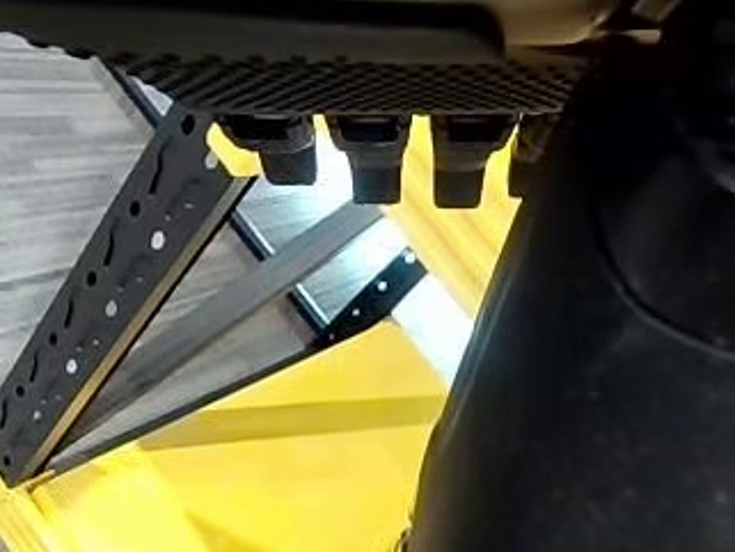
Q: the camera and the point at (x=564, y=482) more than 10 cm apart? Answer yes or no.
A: no
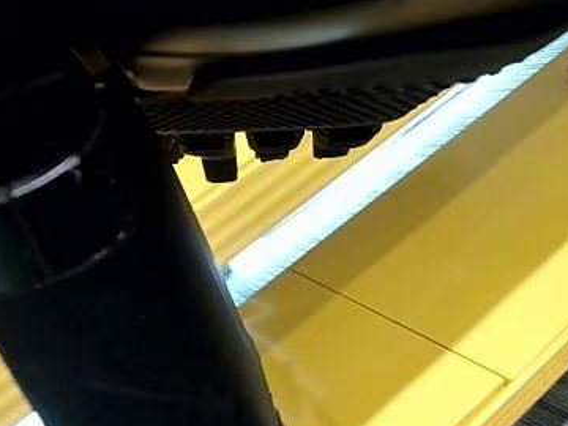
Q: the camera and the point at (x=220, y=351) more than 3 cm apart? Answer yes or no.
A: yes
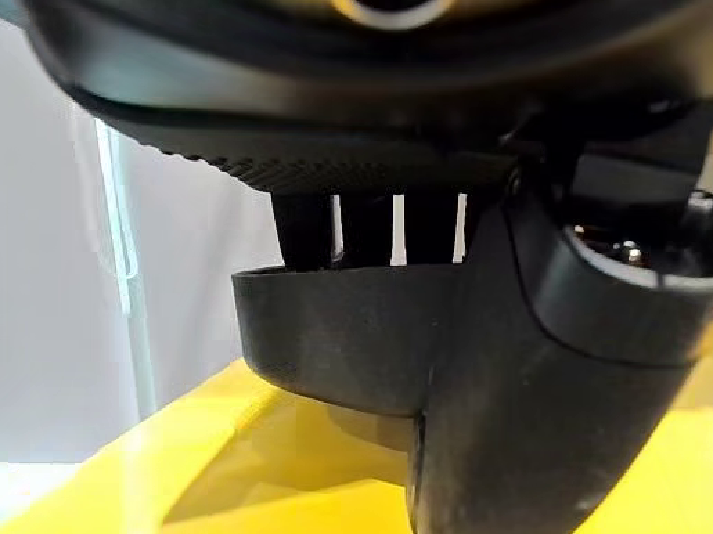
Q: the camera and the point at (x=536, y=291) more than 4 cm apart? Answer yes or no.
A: yes
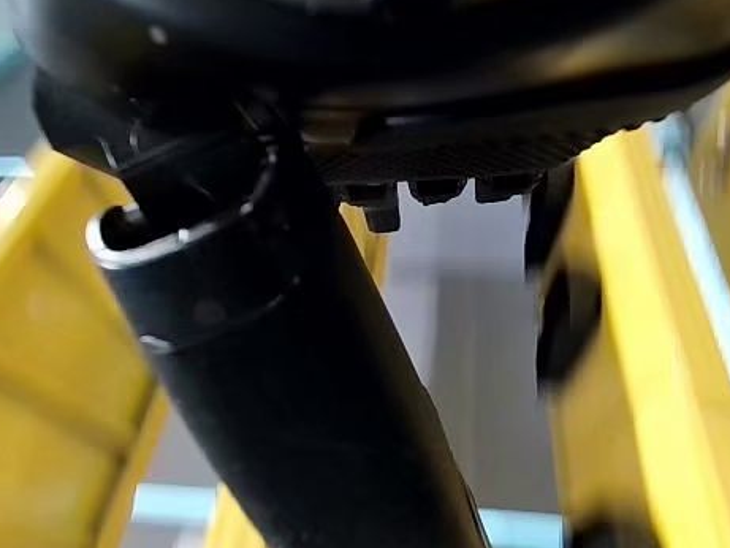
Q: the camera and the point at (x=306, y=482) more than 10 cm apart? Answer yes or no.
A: no
